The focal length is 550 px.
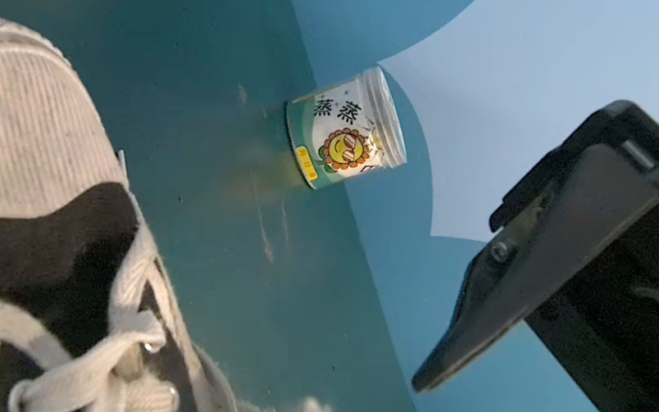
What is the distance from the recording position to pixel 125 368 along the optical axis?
4.69 inches

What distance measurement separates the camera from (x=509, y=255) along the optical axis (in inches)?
7.76

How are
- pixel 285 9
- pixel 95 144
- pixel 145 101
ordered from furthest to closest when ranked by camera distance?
pixel 285 9, pixel 145 101, pixel 95 144

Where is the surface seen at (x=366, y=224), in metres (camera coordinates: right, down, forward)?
(0.040, 0.020, 0.714)

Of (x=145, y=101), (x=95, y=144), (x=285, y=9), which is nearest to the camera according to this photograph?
(x=95, y=144)

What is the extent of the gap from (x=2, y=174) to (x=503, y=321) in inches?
5.43

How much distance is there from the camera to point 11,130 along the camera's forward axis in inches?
4.08

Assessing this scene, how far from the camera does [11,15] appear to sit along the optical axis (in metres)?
0.159

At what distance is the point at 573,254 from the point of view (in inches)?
6.71

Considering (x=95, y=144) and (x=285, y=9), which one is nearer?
(x=95, y=144)

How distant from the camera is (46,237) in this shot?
108mm

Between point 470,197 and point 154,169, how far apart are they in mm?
534

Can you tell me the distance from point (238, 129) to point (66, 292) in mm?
238

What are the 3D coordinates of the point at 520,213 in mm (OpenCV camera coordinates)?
(67, 1, 214)

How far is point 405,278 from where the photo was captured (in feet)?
2.397

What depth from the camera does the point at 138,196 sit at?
211 mm

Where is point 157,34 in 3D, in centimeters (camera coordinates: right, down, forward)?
(-8.7, -7.9, 25.7)

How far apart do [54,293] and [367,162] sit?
1.209 ft

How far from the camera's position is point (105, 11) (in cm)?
21.5

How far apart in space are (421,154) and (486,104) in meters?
0.092

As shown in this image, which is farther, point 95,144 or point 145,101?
point 145,101

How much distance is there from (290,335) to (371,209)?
381 millimetres
